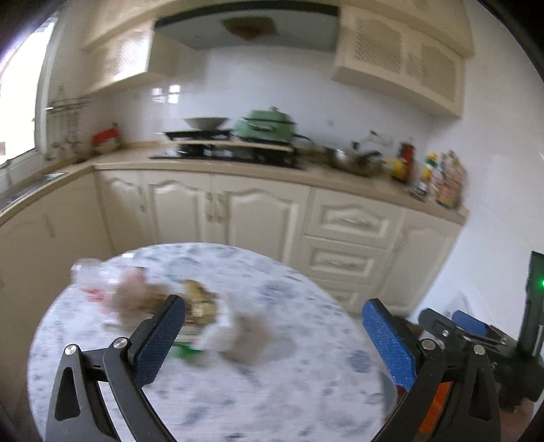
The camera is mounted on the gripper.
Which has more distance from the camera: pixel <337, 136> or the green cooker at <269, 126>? pixel <337, 136>
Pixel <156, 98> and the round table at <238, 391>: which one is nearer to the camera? the round table at <238, 391>
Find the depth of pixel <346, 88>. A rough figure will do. approx. 106 centimeters
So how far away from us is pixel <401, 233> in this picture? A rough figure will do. approx. 87 centimeters
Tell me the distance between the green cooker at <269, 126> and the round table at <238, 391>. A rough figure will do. approx. 90 centimeters
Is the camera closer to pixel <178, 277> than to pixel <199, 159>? yes
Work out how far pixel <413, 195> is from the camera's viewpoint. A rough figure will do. approx. 84 centimeters
